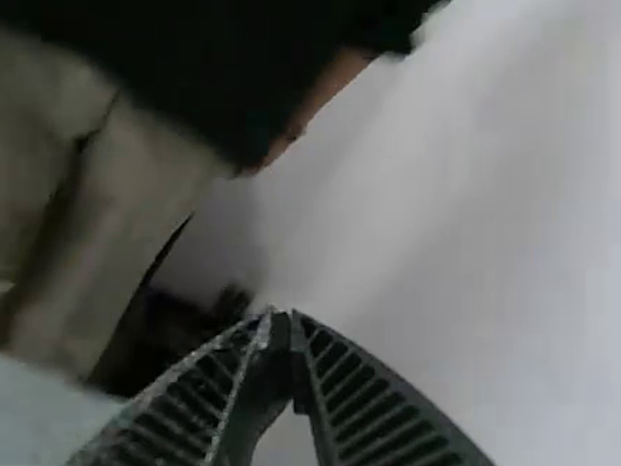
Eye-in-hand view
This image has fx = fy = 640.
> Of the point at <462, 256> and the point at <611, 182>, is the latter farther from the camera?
no
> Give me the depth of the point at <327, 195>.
approx. 1.284 m
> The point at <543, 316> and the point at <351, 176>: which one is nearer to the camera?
the point at <543, 316>
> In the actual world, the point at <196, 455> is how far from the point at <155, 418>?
approx. 0.010 m
